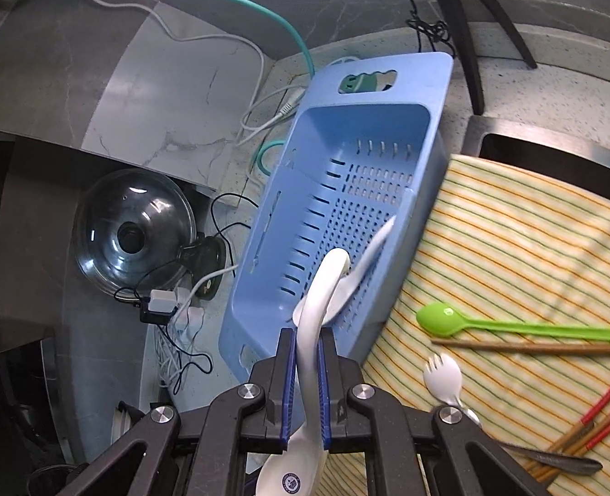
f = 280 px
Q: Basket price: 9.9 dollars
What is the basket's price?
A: 9.9 dollars
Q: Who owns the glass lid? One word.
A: Unknown
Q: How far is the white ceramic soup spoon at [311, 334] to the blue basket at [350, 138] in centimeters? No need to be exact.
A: 27
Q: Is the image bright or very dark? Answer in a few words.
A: Fairly bright
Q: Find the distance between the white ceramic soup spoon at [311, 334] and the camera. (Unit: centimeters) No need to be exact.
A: 11
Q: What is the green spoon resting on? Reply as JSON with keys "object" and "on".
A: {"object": "green spoon", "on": "striped cloth"}
